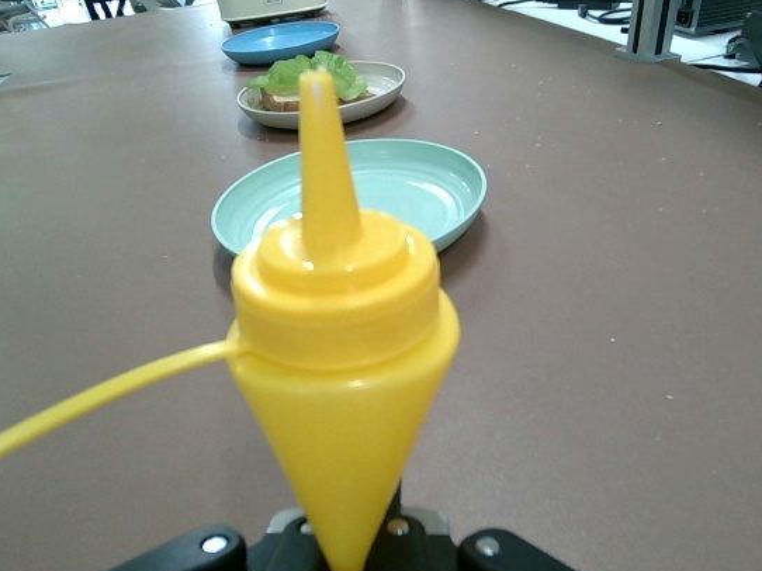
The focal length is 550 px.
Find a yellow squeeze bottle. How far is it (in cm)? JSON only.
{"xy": [345, 331], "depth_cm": 7.8}
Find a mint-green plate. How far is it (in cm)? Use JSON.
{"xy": [429, 186], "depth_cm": 42.6}
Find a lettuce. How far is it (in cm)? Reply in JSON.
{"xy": [283, 76], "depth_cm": 60.6}
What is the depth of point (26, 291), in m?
0.377
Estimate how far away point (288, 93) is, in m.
0.595
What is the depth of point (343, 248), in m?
0.082
